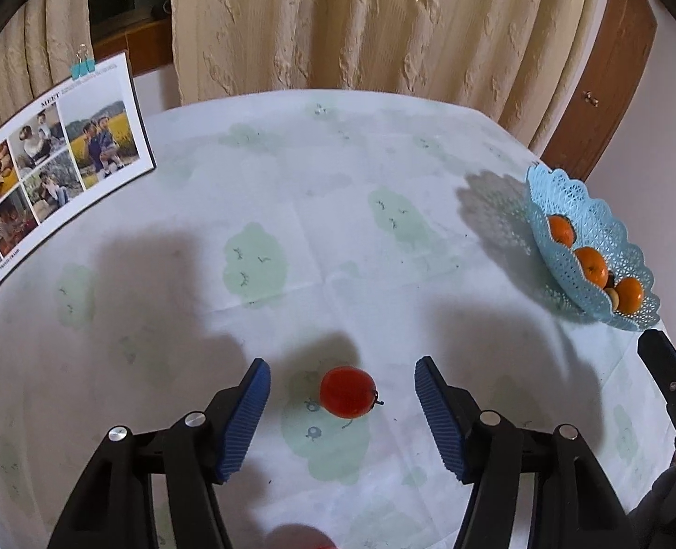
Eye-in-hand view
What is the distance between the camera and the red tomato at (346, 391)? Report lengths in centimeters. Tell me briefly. From the viewpoint of this photo, the red tomato at (346, 391) is 12.4 centimetres away.
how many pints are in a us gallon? there are 8 pints in a us gallon.
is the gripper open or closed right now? open
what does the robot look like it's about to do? it seems to be about to pick up the round red thing between its fingers.
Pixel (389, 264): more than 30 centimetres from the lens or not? Nope
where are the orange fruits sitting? they're in the light blue basket on the right.
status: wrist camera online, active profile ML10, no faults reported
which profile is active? ML10
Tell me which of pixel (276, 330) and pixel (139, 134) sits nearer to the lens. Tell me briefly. For pixel (276, 330) versus pixel (139, 134), closer to the camera is pixel (276, 330).
